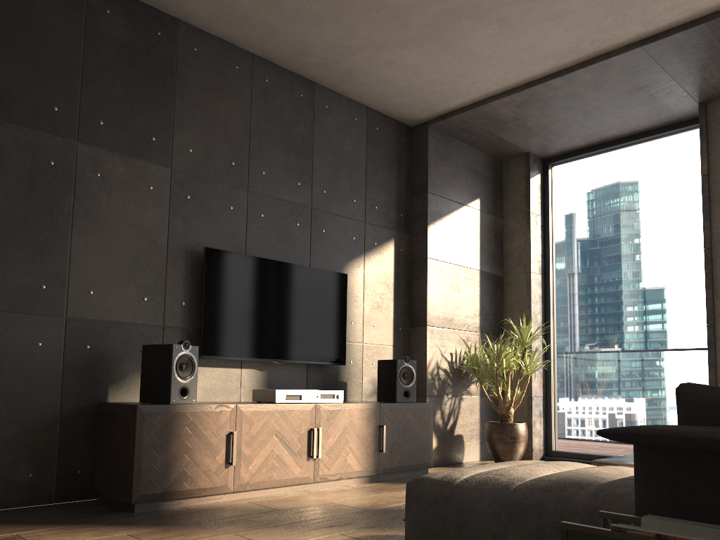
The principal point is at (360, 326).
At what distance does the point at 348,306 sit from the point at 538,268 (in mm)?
2192

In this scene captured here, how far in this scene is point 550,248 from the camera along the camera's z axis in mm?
6182

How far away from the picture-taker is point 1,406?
323 cm

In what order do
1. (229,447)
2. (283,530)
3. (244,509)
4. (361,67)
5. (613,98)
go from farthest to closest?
(613,98) > (361,67) > (229,447) > (244,509) > (283,530)

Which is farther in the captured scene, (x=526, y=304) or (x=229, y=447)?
(x=526, y=304)

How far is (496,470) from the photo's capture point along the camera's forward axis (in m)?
2.23

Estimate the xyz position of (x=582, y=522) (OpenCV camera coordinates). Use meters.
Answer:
(0.64, 0.56, 1.78)

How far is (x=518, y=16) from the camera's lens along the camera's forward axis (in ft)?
13.1

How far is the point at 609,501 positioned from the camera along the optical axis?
180cm

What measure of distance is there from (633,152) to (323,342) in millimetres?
3413

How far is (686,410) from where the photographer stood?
5.22ft

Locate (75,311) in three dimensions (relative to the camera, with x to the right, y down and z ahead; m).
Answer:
(-1.61, -0.09, 3.51)

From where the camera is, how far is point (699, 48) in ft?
13.9

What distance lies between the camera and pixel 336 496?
148 inches

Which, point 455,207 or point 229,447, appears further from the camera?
point 455,207

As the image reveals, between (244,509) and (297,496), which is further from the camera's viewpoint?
(297,496)

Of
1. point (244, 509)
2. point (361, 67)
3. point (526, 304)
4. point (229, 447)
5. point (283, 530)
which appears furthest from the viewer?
point (526, 304)

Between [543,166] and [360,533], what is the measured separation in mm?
4705

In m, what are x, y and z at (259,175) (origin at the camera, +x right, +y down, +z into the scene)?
(-0.73, -1.09, 4.46)

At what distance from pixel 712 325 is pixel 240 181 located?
12.3 ft

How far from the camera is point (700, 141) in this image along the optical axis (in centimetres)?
500

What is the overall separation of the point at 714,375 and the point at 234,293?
145 inches

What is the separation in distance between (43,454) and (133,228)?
1.40m
